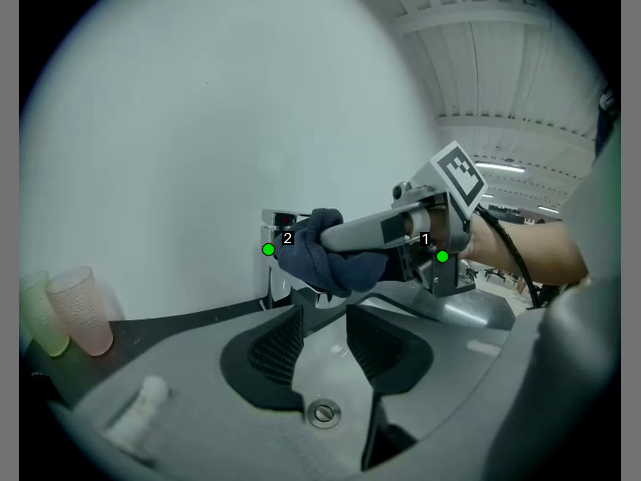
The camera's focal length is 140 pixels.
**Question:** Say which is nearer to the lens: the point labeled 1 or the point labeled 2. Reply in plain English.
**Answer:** Weighing the point labeled 1 against the point labeled 2 for camera distance, the nearer is the point labeled 1.

